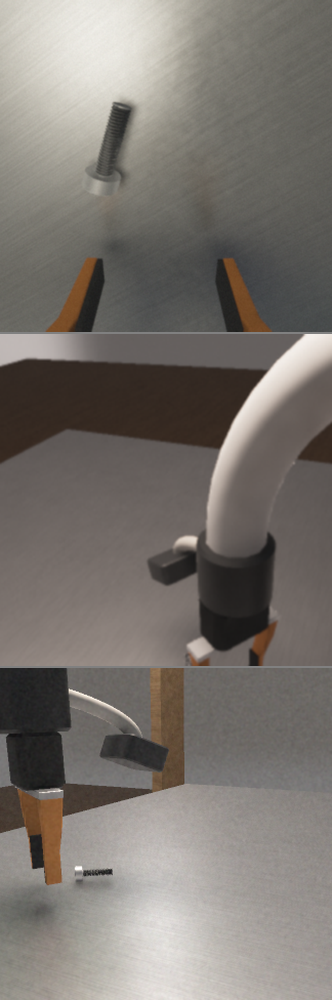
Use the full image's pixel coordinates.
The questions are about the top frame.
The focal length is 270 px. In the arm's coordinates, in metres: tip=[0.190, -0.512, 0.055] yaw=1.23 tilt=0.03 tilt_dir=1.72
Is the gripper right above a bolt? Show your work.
Bolt: at (109, 154)
Spot straight below the gripper: (159, 241)
Gap right in the image: about -0.021 m
Gap up in the image: about 0.050 m
Image right, in the arm's axes = (cos(yaw), sin(yaw)) = (cos(1.23), sin(1.23)) = (0.334, 0.942)
Image up, in the arm's axes = (-sin(yaw), cos(yaw)) = (-0.942, 0.334)
Move = gap right * image right + gap up * image up = -0.021 * (0.334, 0.942) + 0.050 * (-0.942, 0.334) = (-0.054, -0.003) m
New position = tip + move = (0.190, -0.512) + (-0.054, -0.003) = (0.136, -0.515) m
Distance to move = sqrt((-0.054)^2 + (-0.003)^2) = 0.054 m
Lined up (within 0.02 m)? 0.054 >= 0.02, so no
